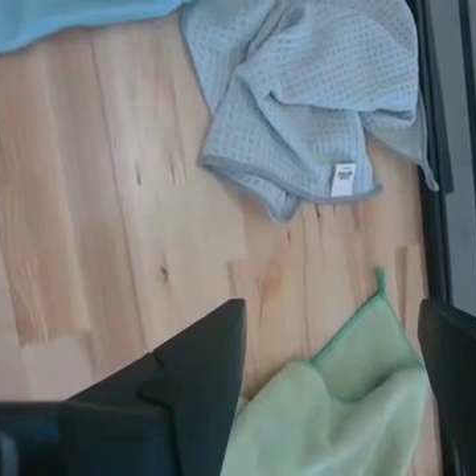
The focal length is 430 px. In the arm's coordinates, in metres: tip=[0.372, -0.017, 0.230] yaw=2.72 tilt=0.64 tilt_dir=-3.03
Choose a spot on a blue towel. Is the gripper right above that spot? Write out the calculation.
Blue towel: at (13, 21)
Where the gripper would land: (127, 252)
Error right in the image ~ -0.068 m
Error up in the image ~ 0.144 m
Image right, in the arm's axes = (cos(yaw), sin(yaw)) = (cos(2.72), sin(2.72)) = (-0.912, 0.409)
Image up, in the arm's axes = (-sin(yaw), cos(yaw)) = (-0.409, -0.912)
Move = error right * image right + error up * image up = -0.068 * (-0.912, 0.409) + 0.144 * (-0.409, -0.912) = (0.003, -0.159) m
Target = tip + move = (0.372, -0.017) + (0.003, -0.159) = (0.375, -0.176) m
Distance to move = sqrt(0.003**2 + (-0.159)**2) = 0.159 m
Lined up (within 0.02 m)? 0.159 >= 0.02, so no
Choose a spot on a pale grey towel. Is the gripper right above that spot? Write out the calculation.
Pale grey towel: at (307, 61)
Where the gripper would land: (127, 252)
Error right in the image ~ 0.145 m
Error up in the image ~ 0.159 m
Image right, in the arm's axes = (cos(yaw), sin(yaw)) = (cos(2.72), sin(2.72)) = (-0.912, 0.409)
Image up, in the arm's axes = (-sin(yaw), cos(yaw)) = (-0.409, -0.912)
Move = error right * image right + error up * image up = 0.145 * (-0.912, 0.409) + 0.159 * (-0.409, -0.912) = (-0.197, -0.086) m
Target = tip + move = (0.372, -0.017) + (-0.197, -0.086) = (0.175, -0.103) m
Distance to move = sqrt((-0.197)**2 + (-0.086)**2) = 0.215 m
Lined up (within 0.02 m)? 0.215 >= 0.02, so no
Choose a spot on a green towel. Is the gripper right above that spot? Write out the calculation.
Green towel: at (331, 422)
Where the gripper would land: (127, 252)
Error right in the image ~ 0.169 m
Error up in the image ~ -0.162 m
Image right, in the arm's axes = (cos(yaw), sin(yaw)) = (cos(2.72), sin(2.72)) = (-0.912, 0.409)
Image up, in the arm's axes = (-sin(yaw), cos(yaw)) = (-0.409, -0.912)
Move = error right * image right + error up * image up = 0.169 * (-0.912, 0.409) + (-0.162) * (-0.409, -0.912) = (-0.088, 0.217) m
Target = tip + move = (0.372, -0.017) + (-0.088, 0.217) = (0.284, 0.200) m
Distance to move = sqrt((-0.088)**2 + 0.217**2) = 0.234 m
Lined up (within 0.02 m)? 0.234 >= 0.02, so no
